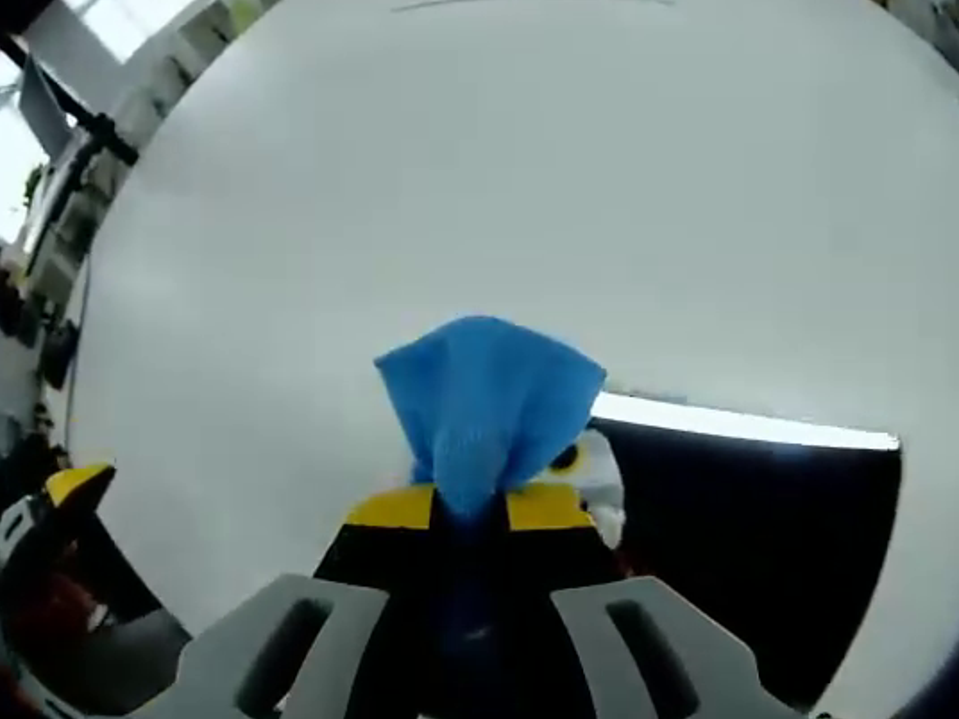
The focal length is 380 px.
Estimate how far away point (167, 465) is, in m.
0.184
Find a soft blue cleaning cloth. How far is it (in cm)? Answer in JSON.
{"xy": [491, 396], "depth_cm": 10.2}
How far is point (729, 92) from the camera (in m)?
0.162
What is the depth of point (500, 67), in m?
0.219
